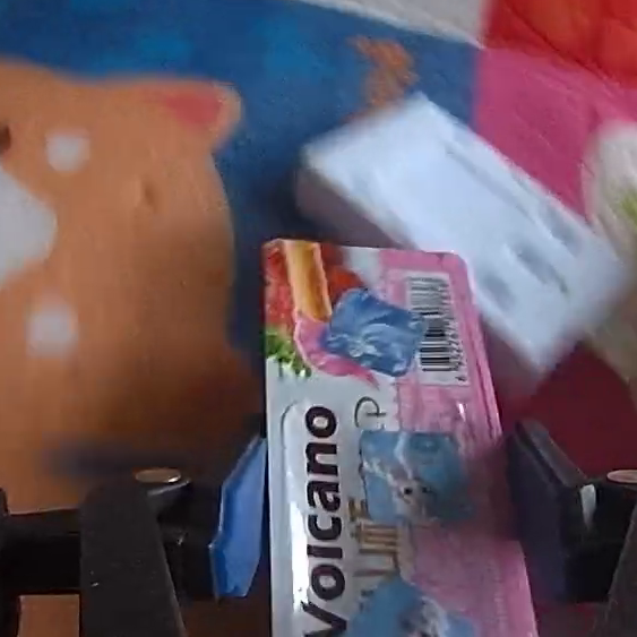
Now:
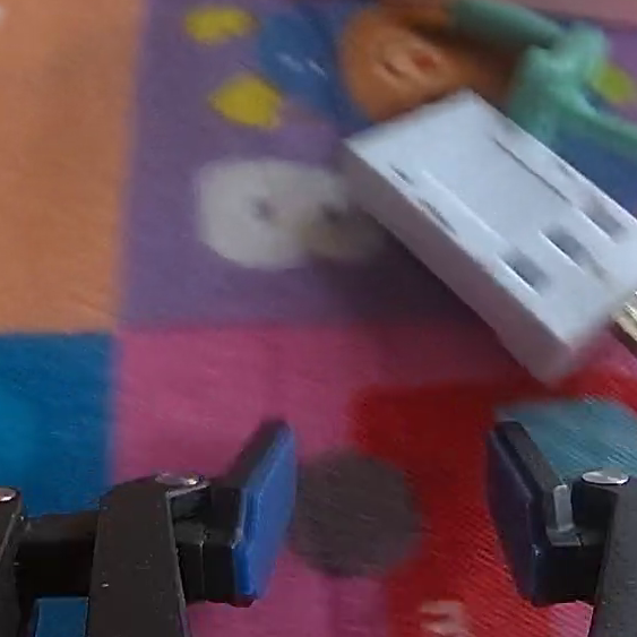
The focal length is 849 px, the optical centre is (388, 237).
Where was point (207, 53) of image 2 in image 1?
out of view
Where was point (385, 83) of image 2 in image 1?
out of view
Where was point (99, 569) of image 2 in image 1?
on the gripper
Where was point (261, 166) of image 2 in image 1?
out of view
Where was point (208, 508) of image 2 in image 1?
on the gripper
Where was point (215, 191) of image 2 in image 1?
out of view
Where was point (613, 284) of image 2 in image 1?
out of view
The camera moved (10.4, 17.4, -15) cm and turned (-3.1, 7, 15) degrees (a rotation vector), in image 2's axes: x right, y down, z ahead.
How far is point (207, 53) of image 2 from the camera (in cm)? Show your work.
In image 1: out of view, so can't triangulate
Depth by eye ≈ 26.6 cm
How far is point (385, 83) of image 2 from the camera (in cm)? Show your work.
In image 1: out of view, so can't triangulate
Depth by eye ≈ 26.9 cm
